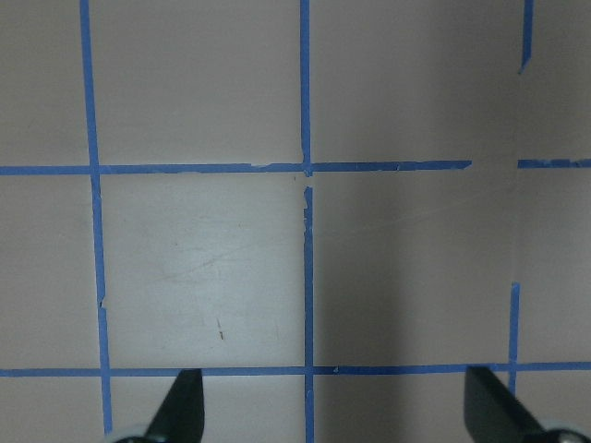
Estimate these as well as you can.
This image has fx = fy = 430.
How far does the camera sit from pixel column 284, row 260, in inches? 19.5
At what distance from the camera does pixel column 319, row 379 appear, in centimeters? 50.9
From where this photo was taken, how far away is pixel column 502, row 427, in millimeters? 117
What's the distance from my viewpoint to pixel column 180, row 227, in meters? 0.491
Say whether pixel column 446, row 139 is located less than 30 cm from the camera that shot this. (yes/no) no
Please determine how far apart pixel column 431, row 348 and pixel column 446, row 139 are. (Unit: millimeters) 243
